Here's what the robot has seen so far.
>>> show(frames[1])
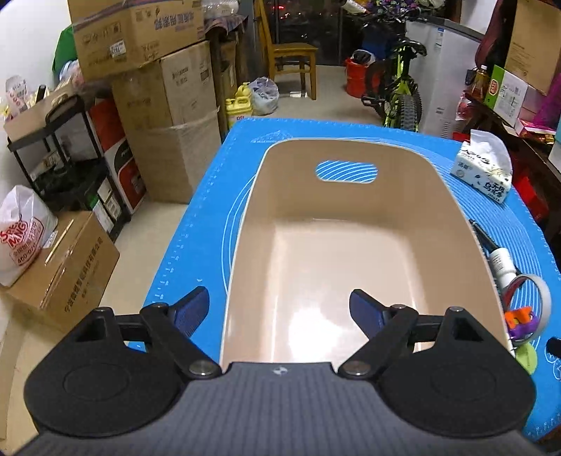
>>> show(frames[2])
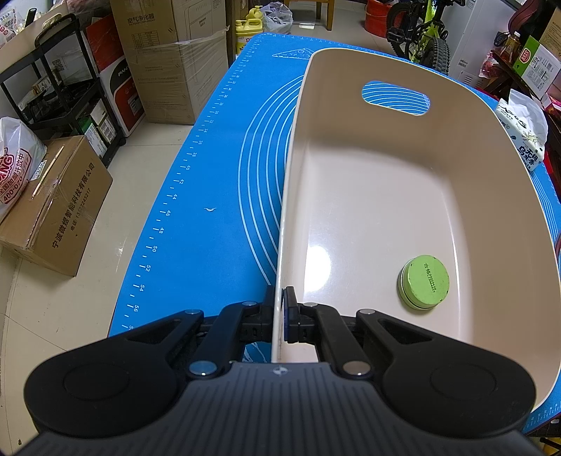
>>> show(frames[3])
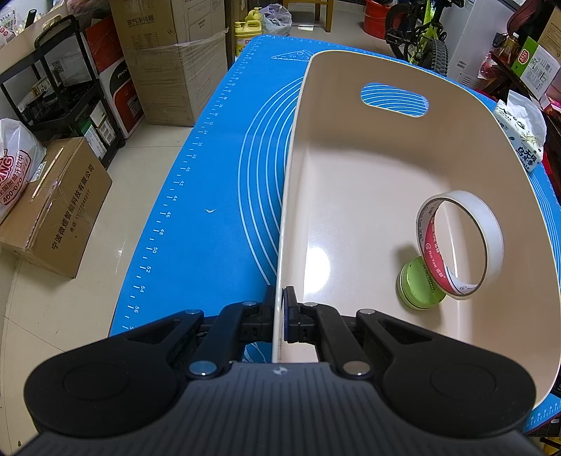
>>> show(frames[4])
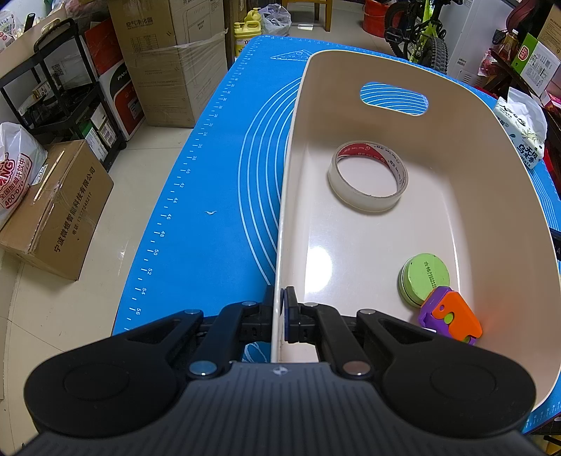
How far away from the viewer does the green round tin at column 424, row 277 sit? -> about 204 millimeters
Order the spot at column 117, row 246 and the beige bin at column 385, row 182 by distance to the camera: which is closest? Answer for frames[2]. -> the beige bin at column 385, row 182
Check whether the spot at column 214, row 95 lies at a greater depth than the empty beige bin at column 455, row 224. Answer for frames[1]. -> yes
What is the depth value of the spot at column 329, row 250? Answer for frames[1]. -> about 329 millimeters
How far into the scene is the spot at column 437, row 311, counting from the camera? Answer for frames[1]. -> about 237 millimeters
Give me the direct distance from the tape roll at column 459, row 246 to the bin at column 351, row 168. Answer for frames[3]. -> about 149 millimeters
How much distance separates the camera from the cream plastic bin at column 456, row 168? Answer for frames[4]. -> about 254 millimeters
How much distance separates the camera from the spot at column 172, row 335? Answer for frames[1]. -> about 72 millimeters
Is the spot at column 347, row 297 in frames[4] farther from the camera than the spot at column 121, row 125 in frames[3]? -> no
